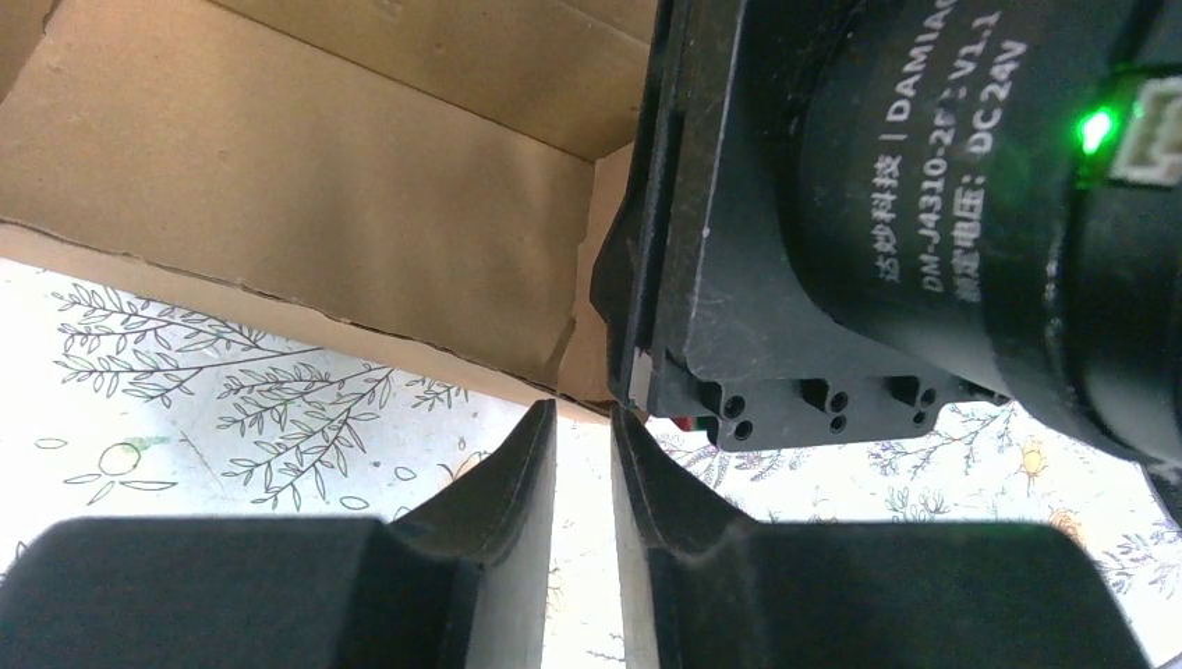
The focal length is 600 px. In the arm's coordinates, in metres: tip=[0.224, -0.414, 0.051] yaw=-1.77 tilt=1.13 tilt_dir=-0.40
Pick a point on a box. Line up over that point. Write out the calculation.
Box: pixel (331, 173)
Spot straight below the gripper: (585, 416)
Gap right in the picture ≈ -0.065 m
Gap up in the picture ≈ 0.075 m
Picture right, in the arm's axes = (cos(yaw), sin(yaw)) = (cos(-1.77), sin(-1.77)) = (-0.198, -0.980)
Picture up, in the arm's axes = (-sin(yaw), cos(yaw)) = (0.980, -0.198)
Move = gap right × picture right + gap up × picture up = -0.065 × (-0.198, -0.980) + 0.075 × (0.980, -0.198) = (0.086, 0.049) m
Goal = tip + move = (0.224, -0.414) + (0.086, 0.049) = (0.310, -0.365) m
Distance to move = √(0.086² + 0.049²) = 0.099 m
Lined up already (within 0.02 m)? 0.099 ≥ 0.02, so no
